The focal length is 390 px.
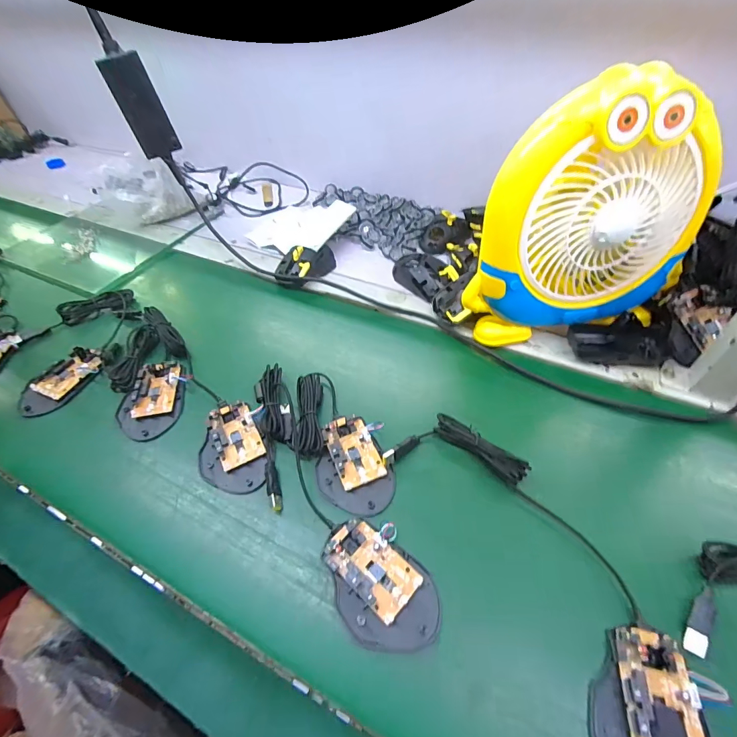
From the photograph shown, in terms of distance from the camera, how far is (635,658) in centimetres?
28.0

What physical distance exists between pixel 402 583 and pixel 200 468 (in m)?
0.230

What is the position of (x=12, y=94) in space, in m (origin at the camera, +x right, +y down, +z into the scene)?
(-0.906, -0.698, 1.005)

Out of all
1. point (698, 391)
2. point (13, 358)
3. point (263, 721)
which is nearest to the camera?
point (263, 721)

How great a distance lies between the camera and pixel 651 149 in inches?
14.35

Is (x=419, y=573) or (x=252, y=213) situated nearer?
(x=419, y=573)

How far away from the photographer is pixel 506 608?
1.027ft

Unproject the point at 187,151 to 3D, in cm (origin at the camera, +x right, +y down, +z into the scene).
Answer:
(-41.6, -50.1, 91.0)

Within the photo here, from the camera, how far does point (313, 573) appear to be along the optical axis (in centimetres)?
33.7

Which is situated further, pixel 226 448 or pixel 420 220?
pixel 420 220

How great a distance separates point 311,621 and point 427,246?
54.4 cm

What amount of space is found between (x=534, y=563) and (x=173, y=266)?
2.168 feet

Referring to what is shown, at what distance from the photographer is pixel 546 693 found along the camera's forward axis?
0.280 m

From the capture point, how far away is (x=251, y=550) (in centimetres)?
35.2

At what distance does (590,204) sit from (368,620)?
43.4 centimetres

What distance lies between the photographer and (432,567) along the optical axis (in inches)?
13.15

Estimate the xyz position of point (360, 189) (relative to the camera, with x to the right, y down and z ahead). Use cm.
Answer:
(-1.6, -34.7, 76.8)

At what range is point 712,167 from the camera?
0.394 m

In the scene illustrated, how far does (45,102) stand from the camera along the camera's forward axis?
1.044 metres

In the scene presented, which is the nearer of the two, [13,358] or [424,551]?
[424,551]

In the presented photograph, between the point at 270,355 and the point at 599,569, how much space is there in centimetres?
41.4

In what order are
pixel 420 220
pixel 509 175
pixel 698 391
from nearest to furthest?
pixel 509 175
pixel 698 391
pixel 420 220

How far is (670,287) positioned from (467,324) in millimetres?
246
